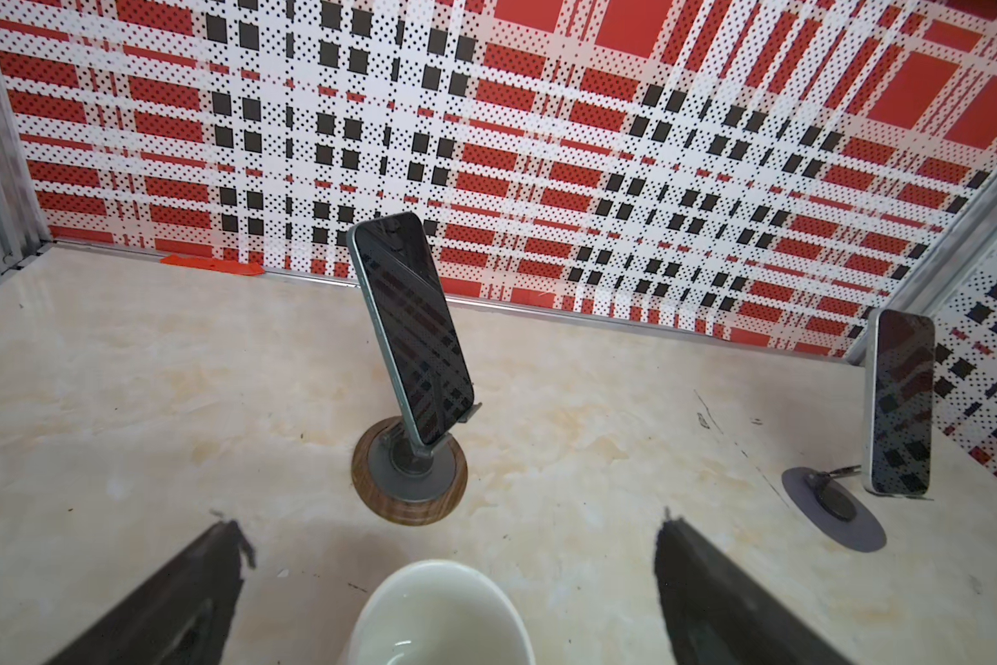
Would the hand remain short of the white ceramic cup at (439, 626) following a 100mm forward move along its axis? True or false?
False.
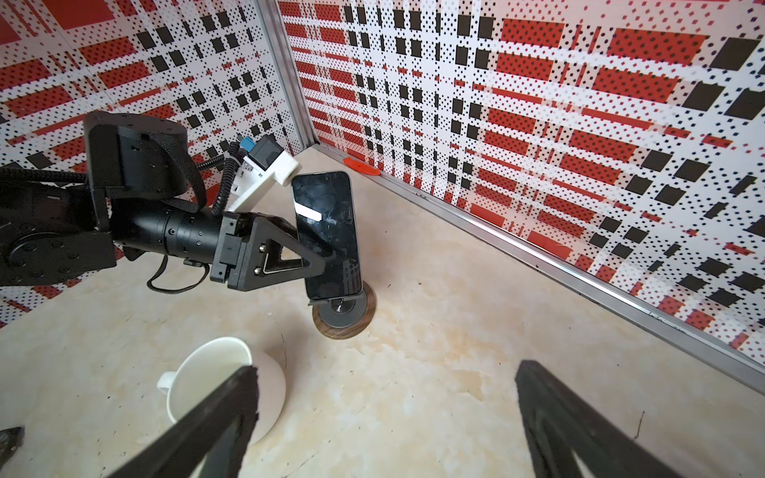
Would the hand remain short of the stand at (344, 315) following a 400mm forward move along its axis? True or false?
False.
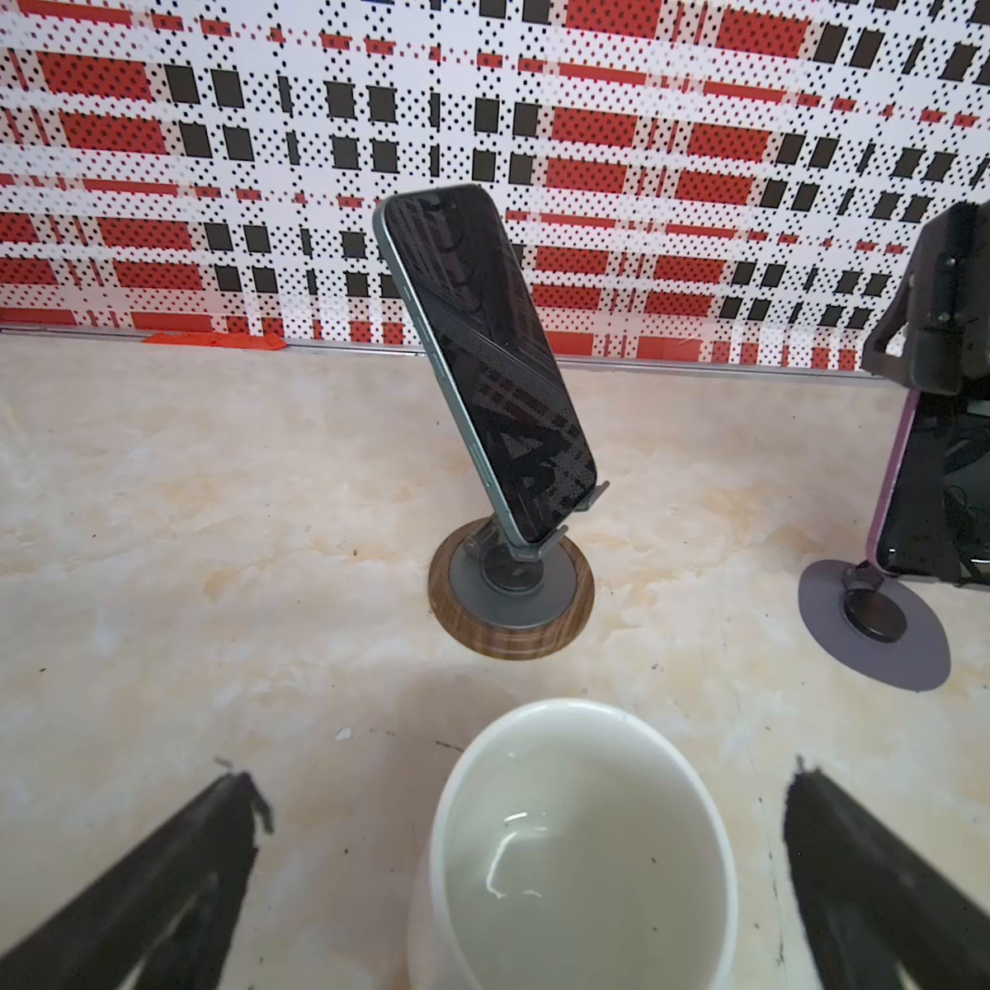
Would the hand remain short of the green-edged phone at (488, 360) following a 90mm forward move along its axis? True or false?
True.
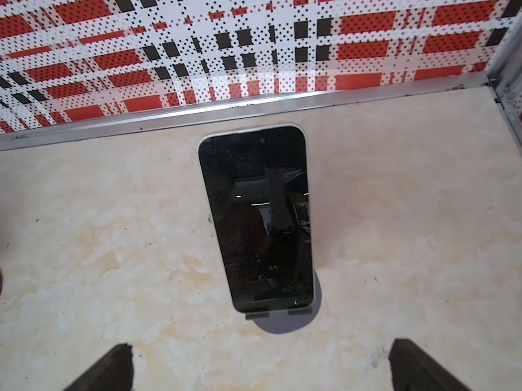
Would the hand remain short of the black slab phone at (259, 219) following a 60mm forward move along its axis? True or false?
True.
